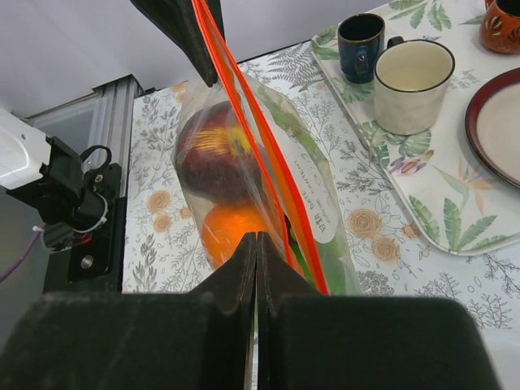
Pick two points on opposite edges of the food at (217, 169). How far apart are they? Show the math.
Real size ≈ 6.5 cm
Edge pixels: (195, 113), (231, 203)
Apparent size = √((231 − 195)² + (203 − 113)²) = 97 px
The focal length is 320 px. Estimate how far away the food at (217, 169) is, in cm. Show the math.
Depth = focal length × real size ÷ apparent size = 320 × 6.5 ÷ 97 = 21.4 cm
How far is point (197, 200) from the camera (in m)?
0.231
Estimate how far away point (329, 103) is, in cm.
50.6
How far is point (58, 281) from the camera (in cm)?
47.1
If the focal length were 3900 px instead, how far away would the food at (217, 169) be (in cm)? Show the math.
Depth = focal length × real size ÷ apparent size = 3900 × 6.5 ÷ 97 = 261.3 cm
